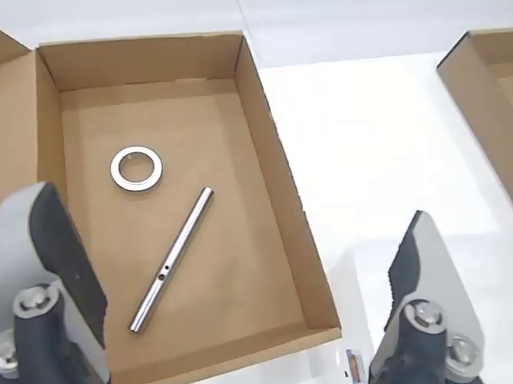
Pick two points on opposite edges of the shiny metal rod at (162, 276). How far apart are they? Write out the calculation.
Physical size: about 15.9 cm
Endpoints: (133, 332), (210, 187)
Size in pixels = sqrt((210 - 133)^2 + (332 - 187)^2) = 164 px
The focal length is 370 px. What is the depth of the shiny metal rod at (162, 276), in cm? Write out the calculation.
Distance from the camera = focal length * physical size / size in pixels = 370 * 15.9 / 164 = 35.9 cm
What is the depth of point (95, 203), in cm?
37.4
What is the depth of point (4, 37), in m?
0.33
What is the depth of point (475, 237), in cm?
41.2
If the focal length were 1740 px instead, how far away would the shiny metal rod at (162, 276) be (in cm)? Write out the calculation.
Distance from the camera = focal length * physical size / size in pixels = 1740 * 15.9 / 164 = 168.7 cm
